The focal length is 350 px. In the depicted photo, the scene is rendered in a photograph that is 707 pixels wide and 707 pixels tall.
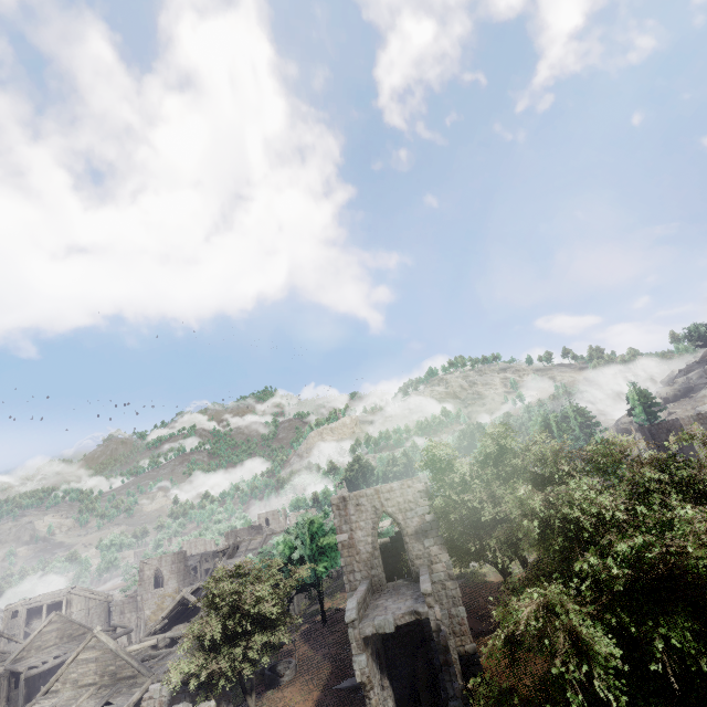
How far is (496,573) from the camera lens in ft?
95.3

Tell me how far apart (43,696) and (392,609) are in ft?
87.0

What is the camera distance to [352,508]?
69.9ft

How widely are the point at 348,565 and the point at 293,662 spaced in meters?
8.92

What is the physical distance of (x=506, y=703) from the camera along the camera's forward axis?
26.6ft

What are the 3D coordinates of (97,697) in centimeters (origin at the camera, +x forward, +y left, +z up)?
(2217, 1604, -2158)

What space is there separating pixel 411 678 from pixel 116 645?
795 inches

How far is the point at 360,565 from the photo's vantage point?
20156 millimetres

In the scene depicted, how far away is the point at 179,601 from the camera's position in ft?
108

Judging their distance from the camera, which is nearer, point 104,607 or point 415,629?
point 415,629

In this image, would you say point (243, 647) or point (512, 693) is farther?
point (243, 647)

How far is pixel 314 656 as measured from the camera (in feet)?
79.0

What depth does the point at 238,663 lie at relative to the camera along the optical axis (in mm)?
17781

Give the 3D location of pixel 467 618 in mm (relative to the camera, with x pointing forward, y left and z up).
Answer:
(23984, -7757, -17951)

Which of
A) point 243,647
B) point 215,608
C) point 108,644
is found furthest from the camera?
point 108,644

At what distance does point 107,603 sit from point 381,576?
202ft

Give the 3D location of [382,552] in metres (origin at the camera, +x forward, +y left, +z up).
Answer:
(25.09, -2.08, -14.15)

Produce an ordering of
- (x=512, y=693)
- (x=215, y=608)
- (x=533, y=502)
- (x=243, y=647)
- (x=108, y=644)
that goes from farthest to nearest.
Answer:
(x=108, y=644) > (x=215, y=608) > (x=243, y=647) > (x=512, y=693) > (x=533, y=502)

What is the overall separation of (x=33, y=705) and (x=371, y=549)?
25356 mm

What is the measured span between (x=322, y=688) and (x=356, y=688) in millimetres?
2000

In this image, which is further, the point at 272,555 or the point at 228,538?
the point at 228,538

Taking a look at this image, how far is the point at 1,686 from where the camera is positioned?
31906 millimetres

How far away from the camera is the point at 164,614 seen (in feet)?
107
